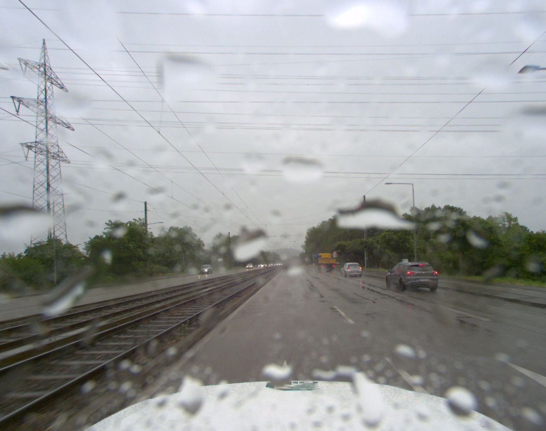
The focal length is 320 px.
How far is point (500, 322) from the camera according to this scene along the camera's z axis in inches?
284

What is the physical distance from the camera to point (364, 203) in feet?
164

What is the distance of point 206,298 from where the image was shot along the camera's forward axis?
15.6 metres

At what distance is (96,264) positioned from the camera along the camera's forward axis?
38.6 m

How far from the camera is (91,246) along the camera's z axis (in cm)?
3945

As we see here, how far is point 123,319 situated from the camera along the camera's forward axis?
9.48 m

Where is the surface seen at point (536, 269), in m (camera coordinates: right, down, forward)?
(17.05, 3.40, 19.62)

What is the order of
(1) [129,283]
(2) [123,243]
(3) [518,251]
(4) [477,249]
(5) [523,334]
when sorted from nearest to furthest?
(5) [523,334]
(3) [518,251]
(4) [477,249]
(1) [129,283]
(2) [123,243]

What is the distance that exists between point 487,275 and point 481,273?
3.87 ft

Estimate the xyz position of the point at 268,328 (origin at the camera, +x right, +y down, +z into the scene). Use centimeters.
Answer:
(-10, 260, 720)

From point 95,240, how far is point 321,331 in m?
42.6

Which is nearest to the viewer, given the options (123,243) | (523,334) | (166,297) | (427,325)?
(523,334)

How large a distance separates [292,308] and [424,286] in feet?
24.7

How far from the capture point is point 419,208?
66599mm

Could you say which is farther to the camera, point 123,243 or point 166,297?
point 123,243

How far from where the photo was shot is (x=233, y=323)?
26.1 feet

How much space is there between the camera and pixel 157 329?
839 centimetres

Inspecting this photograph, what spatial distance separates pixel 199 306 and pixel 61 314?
4708 mm

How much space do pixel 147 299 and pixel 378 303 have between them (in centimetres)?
1140

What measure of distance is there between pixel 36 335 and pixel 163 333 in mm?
3417

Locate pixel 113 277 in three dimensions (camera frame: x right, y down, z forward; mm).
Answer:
(-19458, 7619, 39365)

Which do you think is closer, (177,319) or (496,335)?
(496,335)

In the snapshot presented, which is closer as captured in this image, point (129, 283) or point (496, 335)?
point (496, 335)
